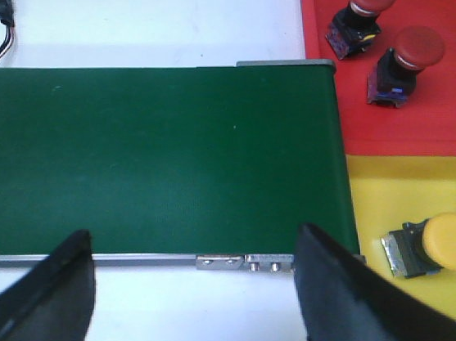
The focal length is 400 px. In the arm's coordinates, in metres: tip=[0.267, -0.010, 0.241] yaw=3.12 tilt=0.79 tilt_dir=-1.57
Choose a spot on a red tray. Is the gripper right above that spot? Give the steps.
Red tray: pixel (418, 128)
Going straight down, the gripper lands at: (209, 308)
Gap right in the picture ~ 0.195 m
Gap up in the picture ~ 0.149 m
Picture right, in the arm's axes = (cos(yaw), sin(yaw)) = (cos(3.12), sin(3.12)) = (-1.000, 0.022)
Picture up, in the arm's axes = (-sin(yaw), cos(yaw)) = (-0.022, -1.000)
Move = gap right * picture right + gap up * picture up = 0.195 * (-1.000, 0.022) + 0.149 * (-0.022, -1.000) = (-0.198, -0.145) m
Target = tip + move = (0.267, -0.010) + (-0.198, -0.145) = (0.069, -0.155) m
Length of the move = sqrt((-0.198)**2 + (-0.145)**2) = 0.245 m
Lined up (within 0.02 m)? 0.245 >= 0.02, so no
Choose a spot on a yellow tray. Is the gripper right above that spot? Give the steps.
Yellow tray: pixel (396, 190)
Going straight down, the gripper lands at: (209, 308)
Gap right in the picture ~ 0.164 m
Gap up in the picture ~ 0.093 m
Picture right, in the arm's axes = (cos(yaw), sin(yaw)) = (cos(3.12), sin(3.12)) = (-1.000, 0.022)
Picture up, in the arm's axes = (-sin(yaw), cos(yaw)) = (-0.022, -1.000)
Move = gap right * picture right + gap up * picture up = 0.164 * (-1.000, 0.022) + 0.093 * (-0.022, -1.000) = (-0.166, -0.089) m
Target = tip + move = (0.267, -0.010) + (-0.166, -0.089) = (0.101, -0.099) m
Length of the move = sqrt((-0.166)**2 + (-0.089)**2) = 0.188 m
Lined up (within 0.02 m)? 0.188 >= 0.02, so no
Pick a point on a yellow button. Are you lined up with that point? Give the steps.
Yellow button: pixel (440, 228)
Going straight down, the gripper lands at: (209, 308)
Gap right in the picture ~ 0.152 m
Gap up in the picture ~ 0.041 m
Picture right, in the arm's axes = (cos(yaw), sin(yaw)) = (cos(3.12), sin(3.12)) = (-1.000, 0.022)
Picture up, in the arm's axes = (-sin(yaw), cos(yaw)) = (-0.022, -1.000)
Move = gap right * picture right + gap up * picture up = 0.152 * (-1.000, 0.022) + 0.041 * (-0.022, -1.000) = (-0.153, -0.038) m
Target = tip + move = (0.267, -0.010) + (-0.153, -0.038) = (0.114, -0.048) m
Length of the move = sqrt((-0.153)**2 + (-0.038)**2) = 0.158 m
Lined up (within 0.02 m)? 0.158 >= 0.02, so no
